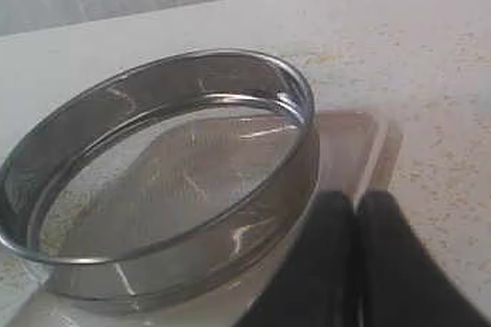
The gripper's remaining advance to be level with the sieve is 0.341 m.
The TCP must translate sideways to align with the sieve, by 0.124 m left.
